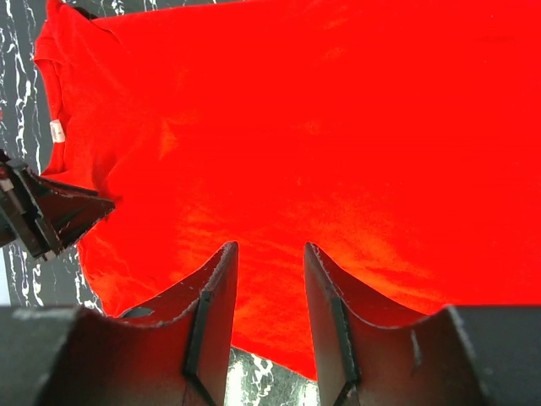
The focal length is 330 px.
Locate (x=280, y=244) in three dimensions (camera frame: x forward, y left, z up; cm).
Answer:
(31.0, -0.6, -3.5)

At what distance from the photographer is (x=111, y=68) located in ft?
1.191

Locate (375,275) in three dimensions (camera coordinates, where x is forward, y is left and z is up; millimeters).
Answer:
(271, -83, -56)

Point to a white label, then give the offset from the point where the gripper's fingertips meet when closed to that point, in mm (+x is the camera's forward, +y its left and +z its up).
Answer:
(57, 130), offset (270, 276, 117)

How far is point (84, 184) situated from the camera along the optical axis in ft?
1.366

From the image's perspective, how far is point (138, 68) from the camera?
0.348 m

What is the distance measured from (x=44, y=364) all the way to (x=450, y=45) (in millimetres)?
262

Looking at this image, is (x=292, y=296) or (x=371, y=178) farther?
(x=292, y=296)

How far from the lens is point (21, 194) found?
0.955ft

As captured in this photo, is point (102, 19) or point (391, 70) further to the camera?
point (102, 19)

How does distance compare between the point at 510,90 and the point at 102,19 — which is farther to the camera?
the point at 102,19

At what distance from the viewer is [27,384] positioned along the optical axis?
3.0cm

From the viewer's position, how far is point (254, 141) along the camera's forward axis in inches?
11.88

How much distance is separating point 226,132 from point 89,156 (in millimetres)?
206

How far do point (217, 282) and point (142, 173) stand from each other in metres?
0.309

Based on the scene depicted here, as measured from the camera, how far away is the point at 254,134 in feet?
0.986

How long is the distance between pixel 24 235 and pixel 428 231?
1.140ft

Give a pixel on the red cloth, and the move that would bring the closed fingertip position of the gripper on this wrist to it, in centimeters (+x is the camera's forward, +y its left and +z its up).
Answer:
[338, 128], offset (11.3, -5.3, 8.2)

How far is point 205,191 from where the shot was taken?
0.340m
